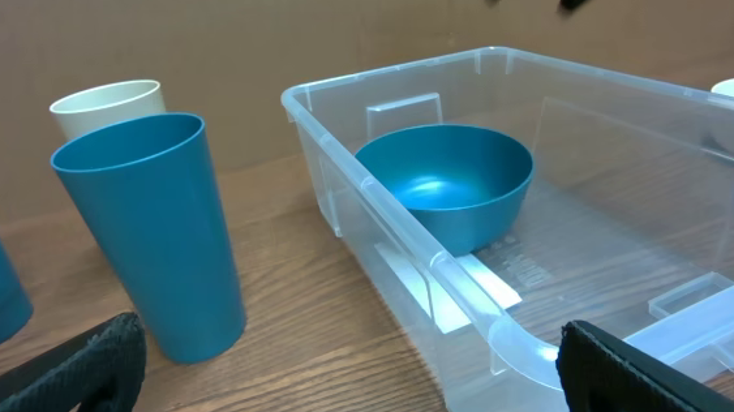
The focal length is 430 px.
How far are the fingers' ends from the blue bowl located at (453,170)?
I'd put it at 39.0 centimetres.
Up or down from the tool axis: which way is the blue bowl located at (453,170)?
In the gripper frame, the vertical direction toward the blue bowl located at (453,170) is down.
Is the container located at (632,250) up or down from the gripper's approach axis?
To aim directly at the container located at (632,250), the end effector must shift, in its own frame, down.
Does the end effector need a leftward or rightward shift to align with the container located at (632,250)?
Right, that's it.
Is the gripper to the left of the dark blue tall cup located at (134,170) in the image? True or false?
false
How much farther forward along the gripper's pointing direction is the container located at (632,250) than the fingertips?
It's 23.1 centimetres.
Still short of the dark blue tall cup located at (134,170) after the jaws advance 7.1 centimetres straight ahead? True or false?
true
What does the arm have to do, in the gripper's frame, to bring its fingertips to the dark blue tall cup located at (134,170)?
It's 11.9 centimetres to the left, 2.1 centimetres down and 13.8 centimetres forward in the gripper's frame.
